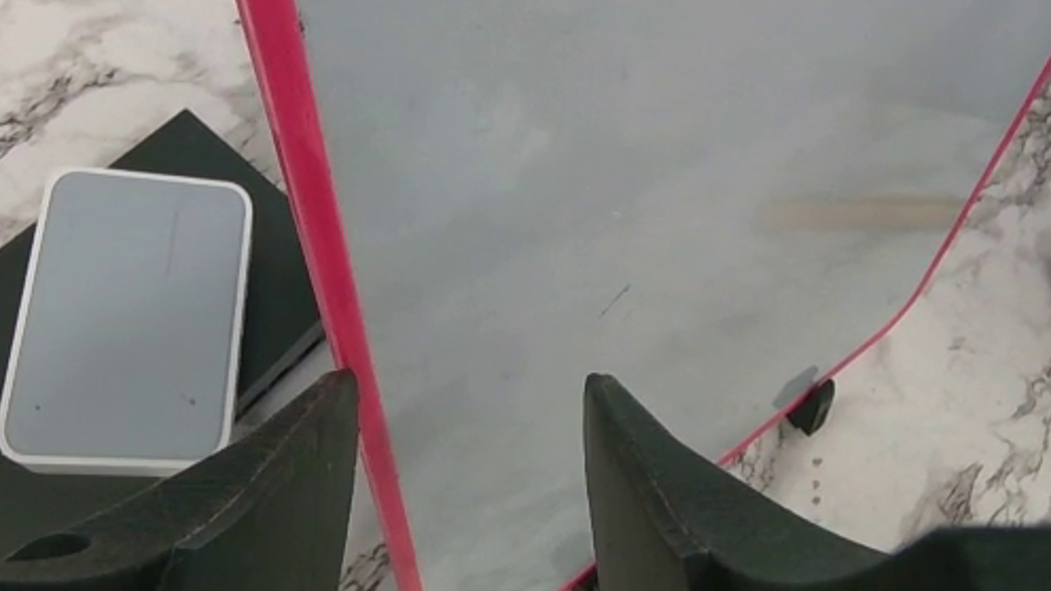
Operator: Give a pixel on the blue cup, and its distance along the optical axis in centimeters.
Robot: I can't tell, because I don't see any blue cup.
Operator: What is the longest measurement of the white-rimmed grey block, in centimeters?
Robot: The real-world length of the white-rimmed grey block comes to approximately 10.5 cm.
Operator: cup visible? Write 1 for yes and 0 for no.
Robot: 0
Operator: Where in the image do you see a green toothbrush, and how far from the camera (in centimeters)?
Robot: I'd need a view that shows the green toothbrush, and this one doesn't.
